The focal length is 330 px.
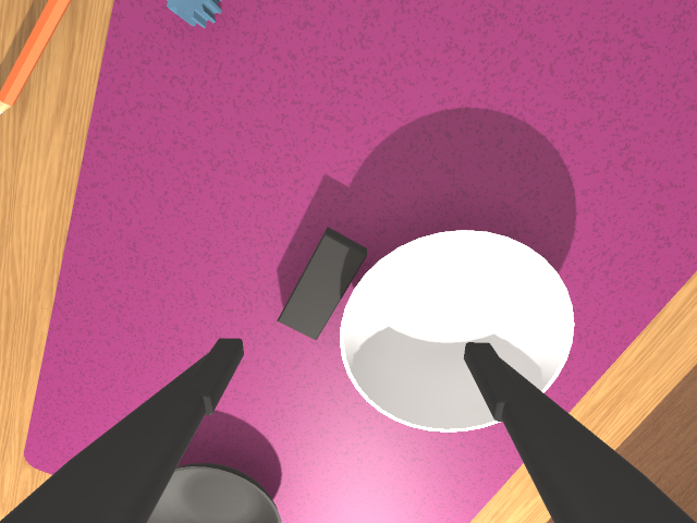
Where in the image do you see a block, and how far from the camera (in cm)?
(322, 283), 23.3 cm

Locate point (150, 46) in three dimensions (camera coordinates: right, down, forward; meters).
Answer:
(-0.127, -0.138, 0.209)

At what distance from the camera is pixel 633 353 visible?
262mm

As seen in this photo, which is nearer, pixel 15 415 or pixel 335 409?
pixel 335 409

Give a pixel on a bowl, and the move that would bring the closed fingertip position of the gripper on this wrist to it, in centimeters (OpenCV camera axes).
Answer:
[445,311], offset (7.4, 0.8, 14.0)

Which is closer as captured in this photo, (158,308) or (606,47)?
(606,47)

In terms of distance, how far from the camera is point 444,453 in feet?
0.994

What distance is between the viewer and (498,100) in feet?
0.688

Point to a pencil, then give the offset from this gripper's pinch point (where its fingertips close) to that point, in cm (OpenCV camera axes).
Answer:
[32,51], offset (-20.3, -16.4, 9.4)

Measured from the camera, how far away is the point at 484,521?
32.9 centimetres

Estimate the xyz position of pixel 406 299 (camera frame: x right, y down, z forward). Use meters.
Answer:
(0.045, 0.029, 0.252)

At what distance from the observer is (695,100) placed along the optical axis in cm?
20.4

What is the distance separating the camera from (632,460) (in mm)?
1448

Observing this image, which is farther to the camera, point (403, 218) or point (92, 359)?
point (92, 359)

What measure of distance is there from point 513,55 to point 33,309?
413 mm

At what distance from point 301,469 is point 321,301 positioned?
0.193 metres

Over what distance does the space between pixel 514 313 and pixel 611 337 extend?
0.087m

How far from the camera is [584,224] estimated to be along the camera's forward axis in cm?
23.2

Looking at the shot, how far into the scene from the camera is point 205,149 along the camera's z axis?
22.8 centimetres

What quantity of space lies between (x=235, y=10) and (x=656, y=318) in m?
0.370
